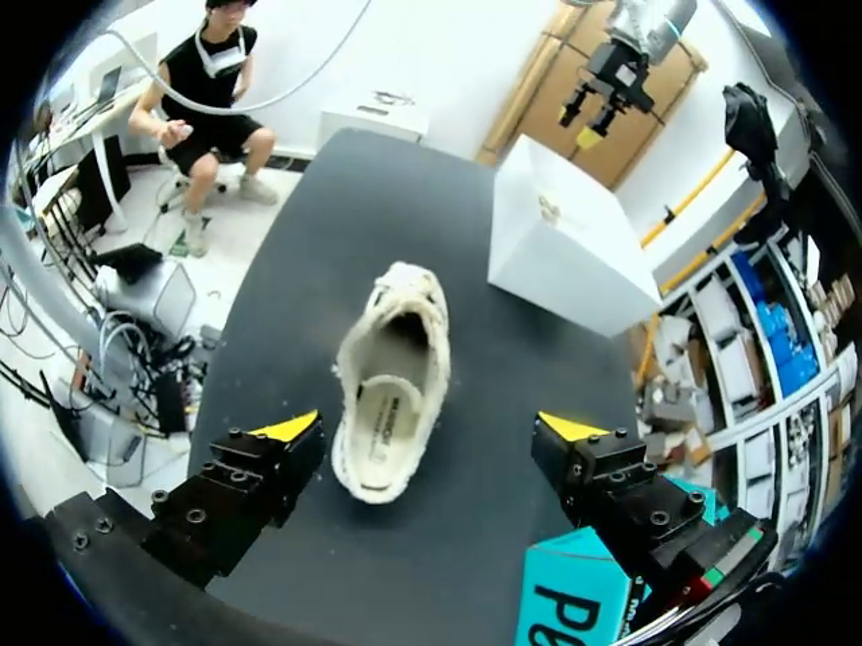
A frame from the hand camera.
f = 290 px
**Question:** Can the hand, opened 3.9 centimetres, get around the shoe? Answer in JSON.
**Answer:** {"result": false}

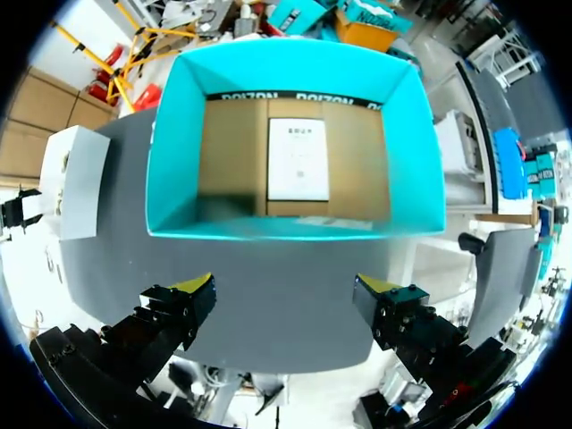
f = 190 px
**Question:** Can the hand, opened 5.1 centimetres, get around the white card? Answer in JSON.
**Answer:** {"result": false}

